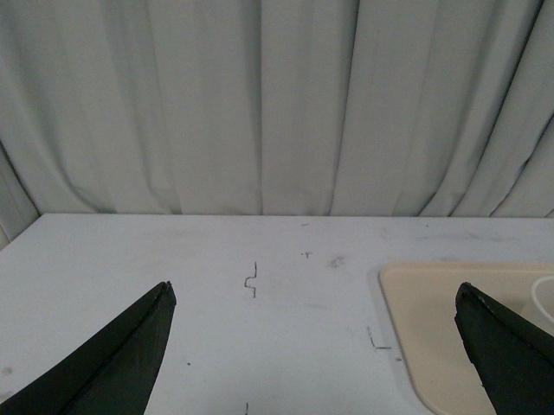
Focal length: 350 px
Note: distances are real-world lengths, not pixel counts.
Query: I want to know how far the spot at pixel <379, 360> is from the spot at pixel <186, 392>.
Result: Estimated: 20.4 centimetres.
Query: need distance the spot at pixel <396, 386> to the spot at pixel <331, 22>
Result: Around 42.5 centimetres, point to point.
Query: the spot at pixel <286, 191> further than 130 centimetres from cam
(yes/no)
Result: No
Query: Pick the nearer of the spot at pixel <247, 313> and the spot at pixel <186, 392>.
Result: The spot at pixel <186, 392>, it seems.
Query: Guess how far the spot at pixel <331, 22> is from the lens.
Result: About 42.9 centimetres from the camera.
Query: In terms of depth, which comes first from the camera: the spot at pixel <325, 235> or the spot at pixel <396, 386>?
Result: The spot at pixel <396, 386>, I think.
